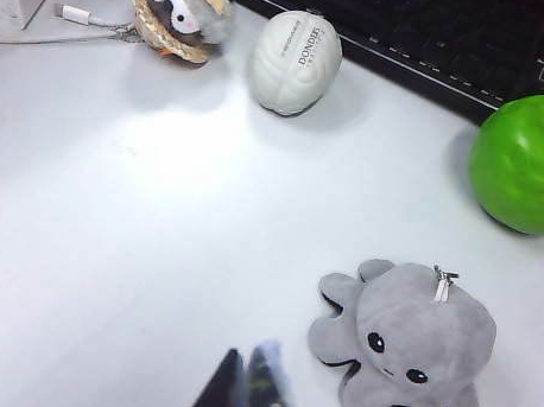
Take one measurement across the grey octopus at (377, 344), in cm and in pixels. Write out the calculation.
Actual size ≈ 8.5 cm
Endpoints: (306, 337), (490, 356)
Apparent size = sqrt((490 - 306)^2 + (356 - 337)^2) = 185 px
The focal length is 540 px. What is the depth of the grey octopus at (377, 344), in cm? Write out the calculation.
Depth = focal length * actual size / apparent size = 540 * 8.5 / 185 = 24.8 cm
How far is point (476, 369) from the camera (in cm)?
23.0
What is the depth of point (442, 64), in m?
0.381
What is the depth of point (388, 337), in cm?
22.9
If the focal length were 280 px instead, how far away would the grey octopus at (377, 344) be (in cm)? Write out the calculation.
Depth = focal length * actual size / apparent size = 280 * 8.5 / 185 = 12.9 cm
